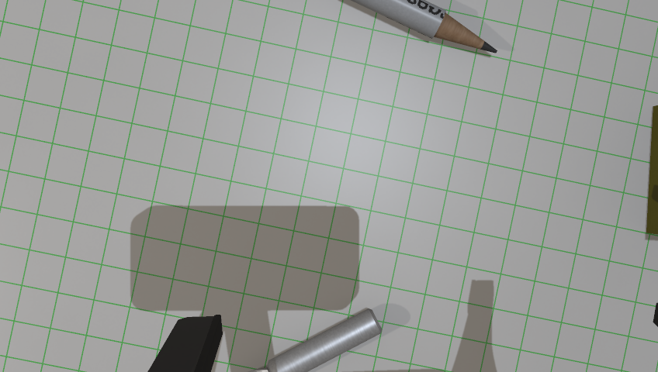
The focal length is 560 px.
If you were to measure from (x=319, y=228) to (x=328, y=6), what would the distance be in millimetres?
80

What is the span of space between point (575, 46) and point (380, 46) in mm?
72

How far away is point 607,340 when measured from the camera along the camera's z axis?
205mm

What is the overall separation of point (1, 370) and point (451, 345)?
16.1 cm

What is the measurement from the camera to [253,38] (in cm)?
20.1

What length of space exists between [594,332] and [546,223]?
0.04 meters

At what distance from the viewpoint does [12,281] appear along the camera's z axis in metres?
0.20

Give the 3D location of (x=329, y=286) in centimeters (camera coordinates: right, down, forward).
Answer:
(0.0, 3.6, 20.2)

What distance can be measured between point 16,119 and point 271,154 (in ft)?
0.30

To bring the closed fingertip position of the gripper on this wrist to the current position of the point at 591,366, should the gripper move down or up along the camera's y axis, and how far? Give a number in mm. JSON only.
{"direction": "down", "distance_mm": 42}

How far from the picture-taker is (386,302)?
0.20 m

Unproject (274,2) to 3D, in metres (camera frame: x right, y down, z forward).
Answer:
(-0.020, -0.066, 0.201)

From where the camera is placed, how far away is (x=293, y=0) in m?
0.20

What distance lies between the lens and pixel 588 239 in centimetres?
20.5

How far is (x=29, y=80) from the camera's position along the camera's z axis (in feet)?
0.65

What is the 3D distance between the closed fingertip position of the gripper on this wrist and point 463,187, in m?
0.11

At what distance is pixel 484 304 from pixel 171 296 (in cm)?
11.4

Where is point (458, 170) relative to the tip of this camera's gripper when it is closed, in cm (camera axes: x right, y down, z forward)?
(2.7, -3.0, 9.9)

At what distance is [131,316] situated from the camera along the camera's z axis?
0.20 metres

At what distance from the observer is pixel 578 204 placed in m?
0.20

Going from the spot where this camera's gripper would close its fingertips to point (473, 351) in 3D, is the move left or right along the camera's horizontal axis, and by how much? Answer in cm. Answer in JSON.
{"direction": "right", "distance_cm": 3.2}

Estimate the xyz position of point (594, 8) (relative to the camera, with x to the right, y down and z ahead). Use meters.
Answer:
(0.098, -0.066, 0.205)
